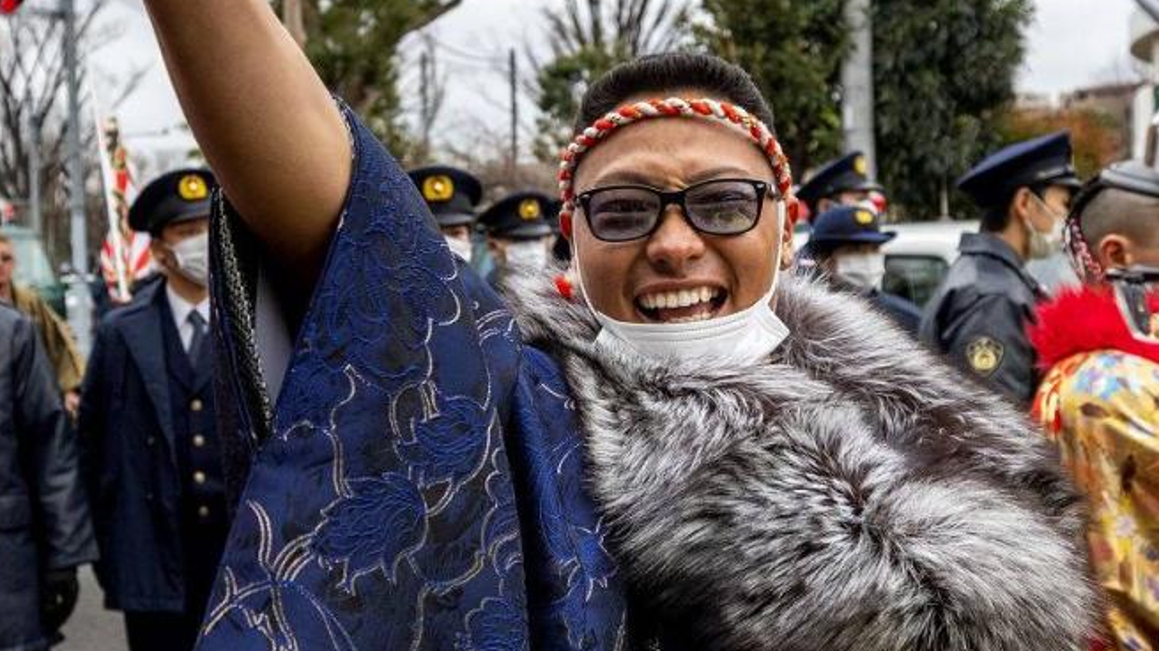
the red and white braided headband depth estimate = 1.34 metres
